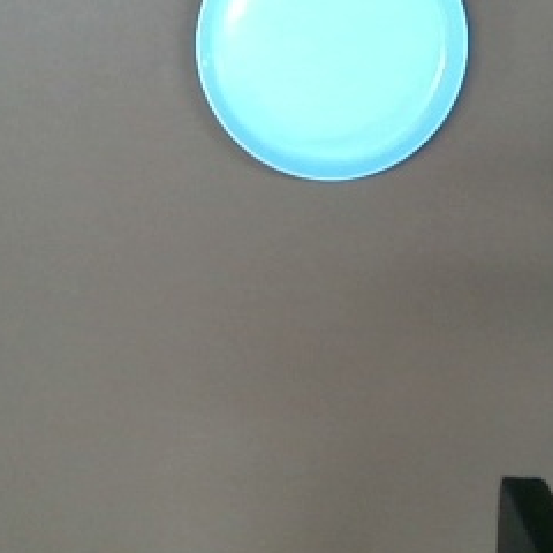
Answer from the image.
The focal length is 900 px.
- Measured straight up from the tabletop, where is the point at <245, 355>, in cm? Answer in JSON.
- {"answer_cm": 0.0}
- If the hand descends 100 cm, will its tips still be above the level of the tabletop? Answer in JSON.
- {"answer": false}
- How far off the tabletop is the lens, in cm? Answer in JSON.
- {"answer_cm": 64.0}
